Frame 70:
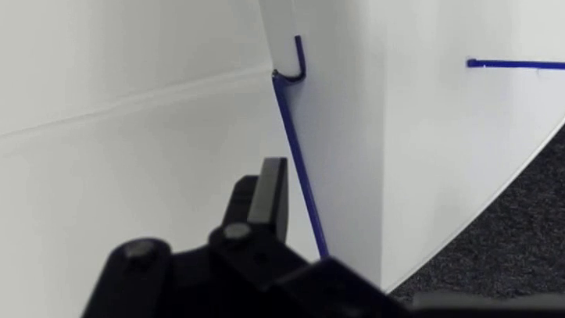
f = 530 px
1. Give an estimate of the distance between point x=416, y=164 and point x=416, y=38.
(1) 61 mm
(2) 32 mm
1
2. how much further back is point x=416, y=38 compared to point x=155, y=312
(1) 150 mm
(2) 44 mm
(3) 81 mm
1
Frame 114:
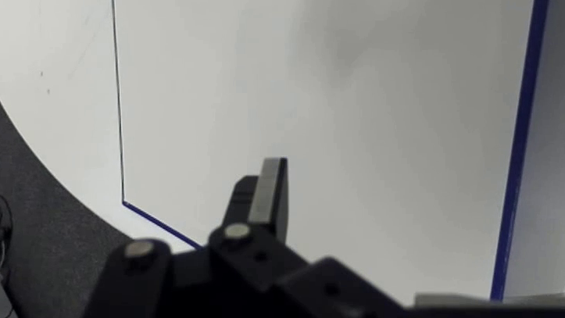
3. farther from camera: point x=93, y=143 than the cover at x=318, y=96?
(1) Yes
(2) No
1
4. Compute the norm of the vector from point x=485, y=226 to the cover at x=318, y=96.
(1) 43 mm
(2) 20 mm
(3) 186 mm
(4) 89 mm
4
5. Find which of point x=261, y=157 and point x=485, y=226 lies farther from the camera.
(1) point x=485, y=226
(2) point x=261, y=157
2
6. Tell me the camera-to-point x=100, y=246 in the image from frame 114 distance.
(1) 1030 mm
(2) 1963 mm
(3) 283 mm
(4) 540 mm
2
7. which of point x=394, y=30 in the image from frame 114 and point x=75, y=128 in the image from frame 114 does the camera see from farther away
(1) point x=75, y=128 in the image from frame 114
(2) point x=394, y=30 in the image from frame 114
1
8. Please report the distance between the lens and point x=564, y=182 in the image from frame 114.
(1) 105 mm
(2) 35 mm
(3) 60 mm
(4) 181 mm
4
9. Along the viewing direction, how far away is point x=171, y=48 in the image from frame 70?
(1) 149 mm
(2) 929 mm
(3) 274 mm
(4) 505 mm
3
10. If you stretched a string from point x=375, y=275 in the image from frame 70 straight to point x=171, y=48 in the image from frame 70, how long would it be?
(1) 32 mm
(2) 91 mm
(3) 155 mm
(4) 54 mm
3
